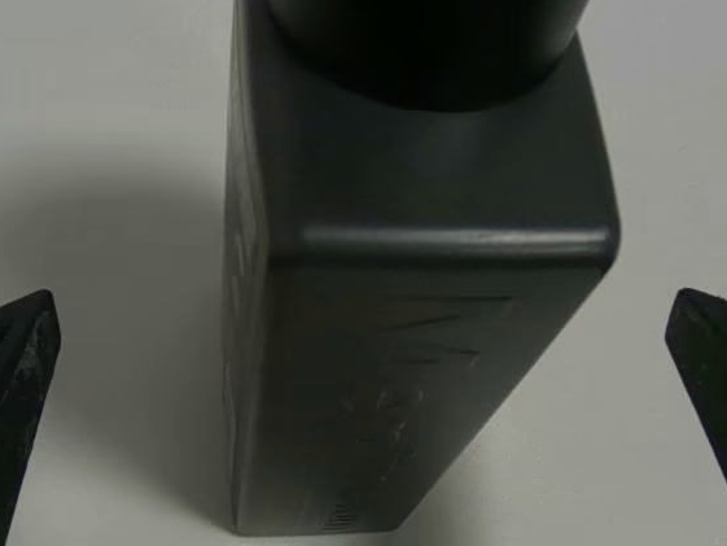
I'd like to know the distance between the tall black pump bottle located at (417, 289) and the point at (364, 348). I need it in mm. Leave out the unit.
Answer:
13
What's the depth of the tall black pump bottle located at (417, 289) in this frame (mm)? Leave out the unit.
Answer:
83
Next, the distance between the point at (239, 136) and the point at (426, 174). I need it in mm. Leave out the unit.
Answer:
23
